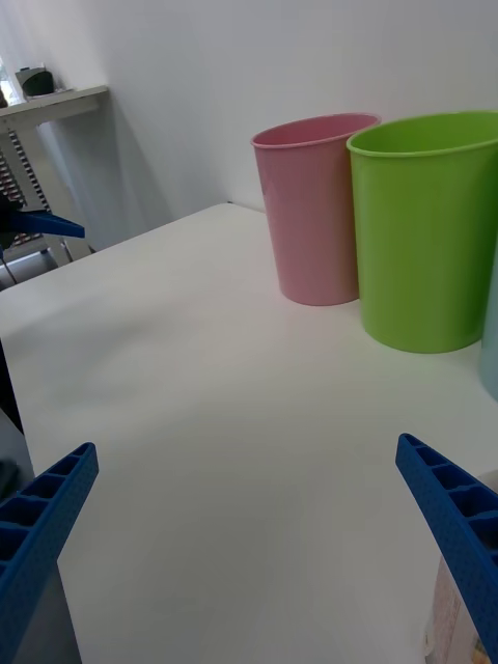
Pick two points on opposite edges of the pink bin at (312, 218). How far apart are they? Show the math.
Actual span ~ 26.5 cm
Edges: (312, 118), (349, 300)
Apparent span = sqrt((349 - 312)**2 + (300 - 118)**2) = 186 px
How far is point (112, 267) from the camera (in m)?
0.863
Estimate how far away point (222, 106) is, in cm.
90.2
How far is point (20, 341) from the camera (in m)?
0.670
